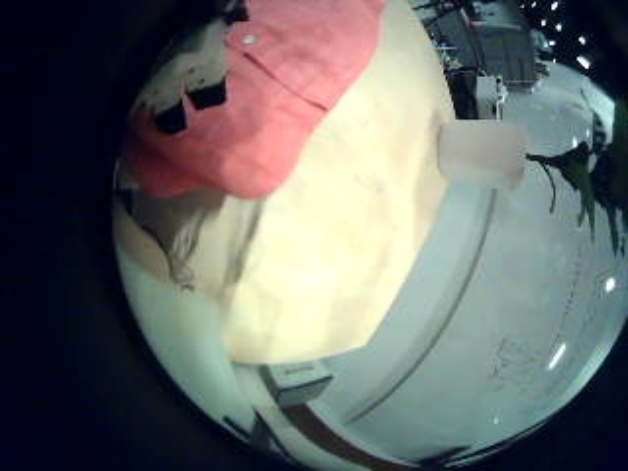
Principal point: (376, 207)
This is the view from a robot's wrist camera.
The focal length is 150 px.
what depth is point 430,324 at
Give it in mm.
614 mm
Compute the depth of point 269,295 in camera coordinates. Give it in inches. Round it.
5 in
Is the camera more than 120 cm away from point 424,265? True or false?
false
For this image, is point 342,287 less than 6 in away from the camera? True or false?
false
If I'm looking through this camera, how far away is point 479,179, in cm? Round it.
31 cm
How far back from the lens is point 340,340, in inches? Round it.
9 in
